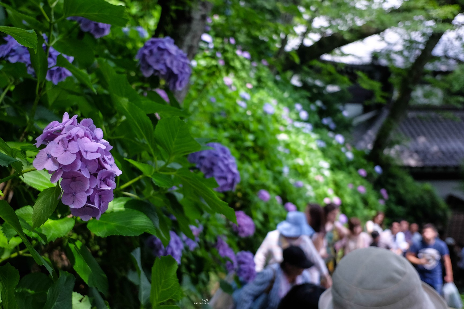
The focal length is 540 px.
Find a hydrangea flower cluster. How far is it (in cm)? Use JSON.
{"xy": [79, 164], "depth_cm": 76.5}
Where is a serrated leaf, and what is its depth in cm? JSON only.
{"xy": [17, 226], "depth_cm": 76.1}
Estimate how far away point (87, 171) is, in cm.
77.2
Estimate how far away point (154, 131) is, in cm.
95.9
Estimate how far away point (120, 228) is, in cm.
88.1
